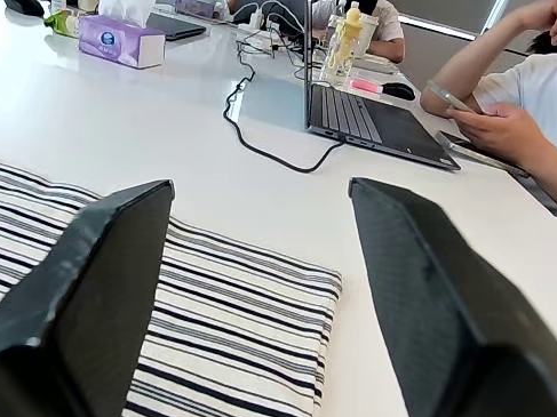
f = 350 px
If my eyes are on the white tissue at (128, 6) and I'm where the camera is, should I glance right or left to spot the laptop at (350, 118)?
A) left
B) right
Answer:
B
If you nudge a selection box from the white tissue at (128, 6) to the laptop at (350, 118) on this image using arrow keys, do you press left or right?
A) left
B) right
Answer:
B
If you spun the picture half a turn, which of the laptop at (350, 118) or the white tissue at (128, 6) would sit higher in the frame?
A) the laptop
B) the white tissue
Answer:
A
